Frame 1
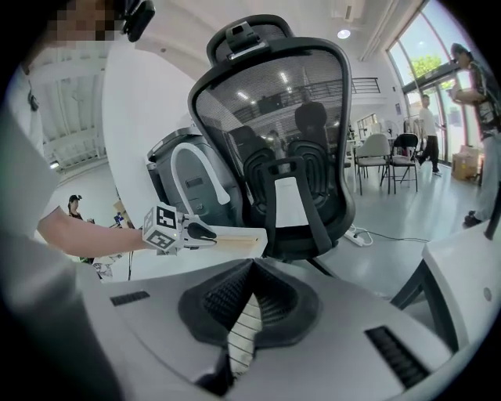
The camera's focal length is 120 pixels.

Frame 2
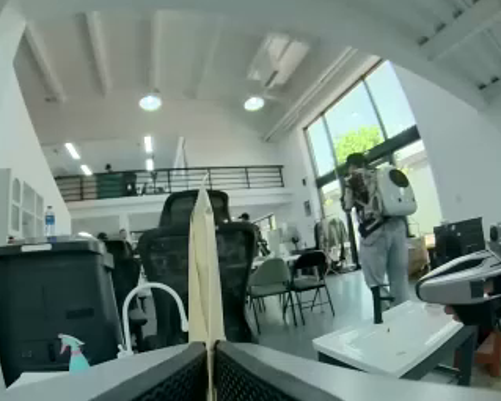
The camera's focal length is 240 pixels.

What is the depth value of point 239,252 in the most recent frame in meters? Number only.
1.023

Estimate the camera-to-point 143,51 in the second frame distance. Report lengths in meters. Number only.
4.442

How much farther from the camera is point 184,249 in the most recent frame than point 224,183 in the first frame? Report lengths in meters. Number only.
0.144

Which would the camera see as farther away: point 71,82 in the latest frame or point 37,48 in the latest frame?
point 71,82 in the latest frame

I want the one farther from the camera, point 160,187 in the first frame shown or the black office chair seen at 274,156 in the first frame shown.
point 160,187 in the first frame shown

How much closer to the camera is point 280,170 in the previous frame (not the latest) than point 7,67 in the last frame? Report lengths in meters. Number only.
0.406

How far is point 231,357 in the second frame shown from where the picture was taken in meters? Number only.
0.088

